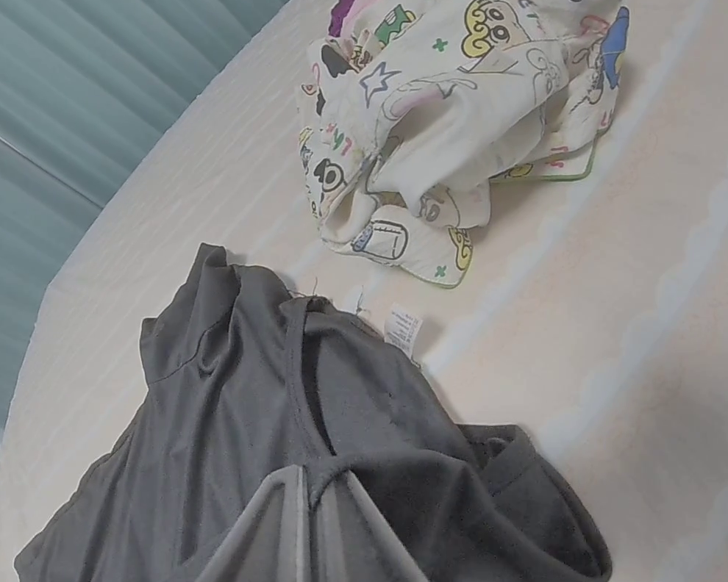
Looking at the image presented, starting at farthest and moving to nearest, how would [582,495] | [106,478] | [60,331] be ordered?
[60,331] → [106,478] → [582,495]

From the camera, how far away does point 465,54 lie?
0.604 feet

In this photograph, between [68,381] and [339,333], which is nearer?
[339,333]

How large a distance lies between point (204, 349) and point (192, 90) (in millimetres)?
1465

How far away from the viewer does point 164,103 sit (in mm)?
1307

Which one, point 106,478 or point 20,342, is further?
point 20,342

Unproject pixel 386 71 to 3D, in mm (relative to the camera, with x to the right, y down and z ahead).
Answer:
(15, -119, 191)

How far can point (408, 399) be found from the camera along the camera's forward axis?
0.661ft

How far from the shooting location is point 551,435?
163 mm

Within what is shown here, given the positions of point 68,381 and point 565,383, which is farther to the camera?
point 68,381

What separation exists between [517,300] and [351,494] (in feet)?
0.519

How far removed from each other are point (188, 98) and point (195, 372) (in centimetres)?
146.1

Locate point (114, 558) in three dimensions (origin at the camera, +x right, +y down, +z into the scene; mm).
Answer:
(-207, 239, 248)

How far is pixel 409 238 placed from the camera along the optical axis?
0.213 metres

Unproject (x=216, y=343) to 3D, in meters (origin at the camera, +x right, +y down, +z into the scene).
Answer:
(-0.126, 0.047, 0.312)

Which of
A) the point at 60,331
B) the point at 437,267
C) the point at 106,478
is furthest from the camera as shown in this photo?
the point at 60,331

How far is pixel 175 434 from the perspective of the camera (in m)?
0.288

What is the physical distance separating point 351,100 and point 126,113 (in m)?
1.519

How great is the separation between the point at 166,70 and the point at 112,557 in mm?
1600

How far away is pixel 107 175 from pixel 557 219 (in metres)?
1.695

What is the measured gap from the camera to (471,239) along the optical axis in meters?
0.245

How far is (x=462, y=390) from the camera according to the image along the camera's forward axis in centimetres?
19.9

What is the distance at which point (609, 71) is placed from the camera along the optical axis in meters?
0.185
